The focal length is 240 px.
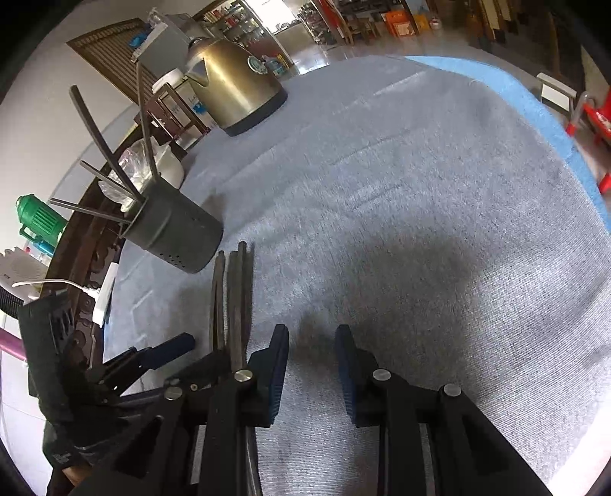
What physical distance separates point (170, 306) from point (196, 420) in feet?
0.76

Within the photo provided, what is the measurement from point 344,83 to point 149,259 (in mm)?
463

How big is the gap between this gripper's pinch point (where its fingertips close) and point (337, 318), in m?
0.03

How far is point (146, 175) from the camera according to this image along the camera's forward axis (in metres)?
0.35

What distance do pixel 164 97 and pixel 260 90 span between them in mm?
1339

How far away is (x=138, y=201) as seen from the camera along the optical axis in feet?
0.54

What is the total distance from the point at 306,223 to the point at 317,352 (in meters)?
0.11

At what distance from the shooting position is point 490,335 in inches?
3.82

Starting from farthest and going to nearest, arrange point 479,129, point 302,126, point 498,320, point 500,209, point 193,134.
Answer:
point 193,134 > point 302,126 > point 479,129 > point 500,209 > point 498,320

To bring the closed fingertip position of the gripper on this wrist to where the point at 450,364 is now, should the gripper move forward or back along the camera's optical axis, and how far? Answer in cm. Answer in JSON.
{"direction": "back", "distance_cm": 2.6}

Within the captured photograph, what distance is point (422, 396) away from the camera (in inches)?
2.70

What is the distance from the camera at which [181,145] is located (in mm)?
1309

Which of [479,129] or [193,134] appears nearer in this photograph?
[479,129]

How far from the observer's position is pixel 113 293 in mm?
401

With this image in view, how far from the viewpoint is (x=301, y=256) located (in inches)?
7.23

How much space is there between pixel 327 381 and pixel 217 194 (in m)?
0.29

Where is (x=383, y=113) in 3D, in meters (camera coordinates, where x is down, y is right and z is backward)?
(-0.181, 0.086, -0.219)

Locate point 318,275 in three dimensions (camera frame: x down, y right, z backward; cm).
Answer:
(0.4, 0.6, -16.9)

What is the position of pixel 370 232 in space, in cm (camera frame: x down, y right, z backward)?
(-2.6, 4.4, -16.3)

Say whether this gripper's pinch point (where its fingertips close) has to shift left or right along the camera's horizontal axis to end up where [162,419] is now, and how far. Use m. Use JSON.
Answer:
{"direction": "left", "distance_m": 0.048}

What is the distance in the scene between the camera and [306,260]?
180 millimetres

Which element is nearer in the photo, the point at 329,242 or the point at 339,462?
the point at 339,462

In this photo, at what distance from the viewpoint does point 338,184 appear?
0.654 ft

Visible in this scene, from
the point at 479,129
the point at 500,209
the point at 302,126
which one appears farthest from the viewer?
the point at 302,126

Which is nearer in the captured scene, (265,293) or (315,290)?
(315,290)

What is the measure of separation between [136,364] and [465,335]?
0.24 metres

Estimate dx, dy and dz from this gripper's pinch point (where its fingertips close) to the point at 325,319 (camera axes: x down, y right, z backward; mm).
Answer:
(-3, 10, -22)
